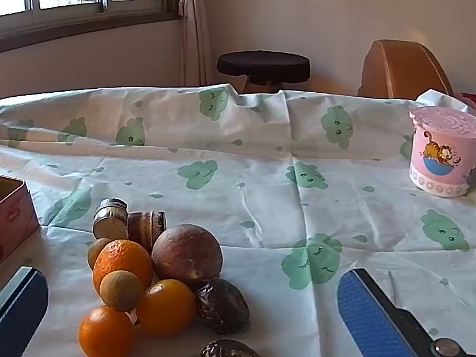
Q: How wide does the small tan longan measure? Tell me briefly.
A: Approximately 0.025 m.
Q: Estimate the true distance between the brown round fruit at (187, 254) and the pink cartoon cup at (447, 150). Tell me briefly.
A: roughly 0.304 m
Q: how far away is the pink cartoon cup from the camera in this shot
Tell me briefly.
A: Depth: 0.308 m.
